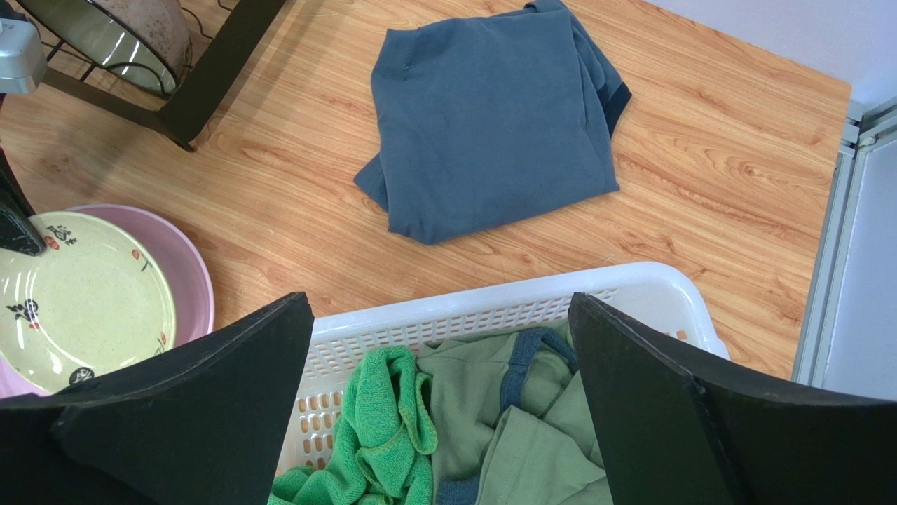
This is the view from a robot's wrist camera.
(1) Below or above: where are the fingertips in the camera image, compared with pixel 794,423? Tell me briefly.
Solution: In the camera image, the fingertips are above pixel 794,423.
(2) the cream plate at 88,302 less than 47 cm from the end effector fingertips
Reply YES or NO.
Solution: YES.
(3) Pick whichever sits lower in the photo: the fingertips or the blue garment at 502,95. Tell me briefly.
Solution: The fingertips are lower in the photo.
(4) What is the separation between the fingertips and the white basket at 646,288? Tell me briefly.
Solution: approx 22.2 cm
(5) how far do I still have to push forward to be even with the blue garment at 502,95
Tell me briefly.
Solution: Around 29.5 cm to go.
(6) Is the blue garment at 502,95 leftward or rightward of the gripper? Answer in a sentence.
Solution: I'd say right.
